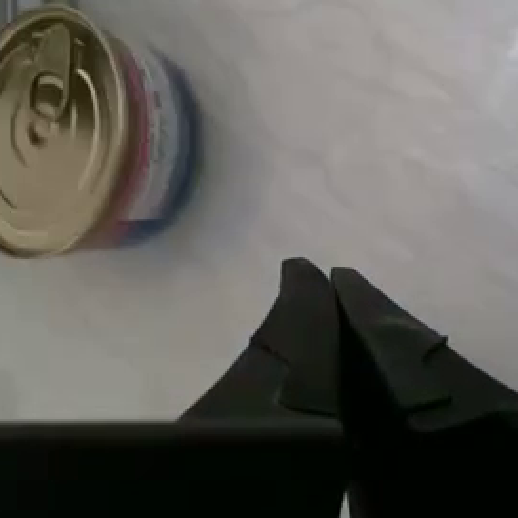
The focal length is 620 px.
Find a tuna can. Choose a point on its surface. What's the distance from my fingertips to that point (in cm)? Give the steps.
Where the fingertips would meet: pixel (327, 290), depth ≈ 10.9 cm
Tuna can: pixel (77, 122), depth ≈ 20.4 cm
Ahead = object depth − fingertip depth = 20.4 − 10.9 = 9.5 cm
Right of the fingertips ≈ -7.4 cm
Down from the fingertips ≈ -3.9 cm
Total distance = √(ahead² + right² + down²) = √(9.5² + (-7.4)² + (-3.9)²) = 12.7 cm
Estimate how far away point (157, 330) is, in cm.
23.1
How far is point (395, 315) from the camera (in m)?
0.084
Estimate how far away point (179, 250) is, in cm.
22.9
